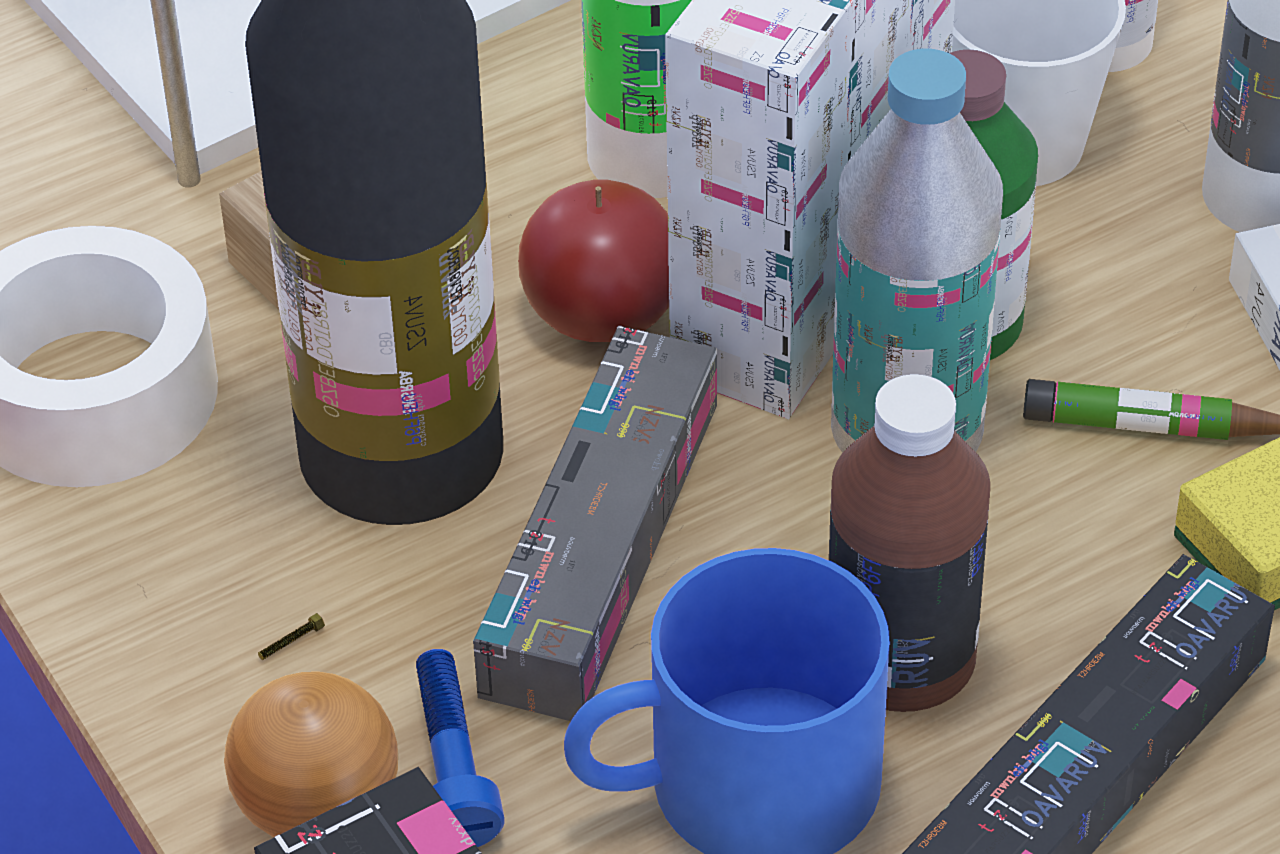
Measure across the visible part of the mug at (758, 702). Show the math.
Real span ~ 12.2 cm
Edges: (681, 836), (839, 566)
Span in the image = sqrt((839 - 681)**2 + (836 - 566)**2) = 313 px
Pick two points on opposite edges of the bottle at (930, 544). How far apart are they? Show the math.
Real span ~ 6.0 cm
Edges: (829, 537), (985, 549)
Span in the image = sqrt((985 - 829)**2 + (549 - 537)**2) = 156 px
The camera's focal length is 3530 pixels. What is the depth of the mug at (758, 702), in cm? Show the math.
Distance from the camera = focal length * real span / span in the image = 3530 * 12.2 / 313 = 137.6 cm
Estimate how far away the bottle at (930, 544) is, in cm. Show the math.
Distance from the camera = focal length * real span / span in the image = 3530 * 6.0 / 156 = 135.8 cm
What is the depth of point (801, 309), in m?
1.483
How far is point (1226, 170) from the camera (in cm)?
157.8
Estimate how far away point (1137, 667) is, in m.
1.379
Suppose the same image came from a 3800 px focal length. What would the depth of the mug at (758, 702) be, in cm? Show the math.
Distance from the camera = focal length * real span / span in the image = 3800 * 12.2 / 313 = 148.1 cm
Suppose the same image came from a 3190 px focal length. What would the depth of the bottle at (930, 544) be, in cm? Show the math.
Distance from the camera = focal length * real span / span in the image = 3190 * 6.0 / 156 = 122.7 cm
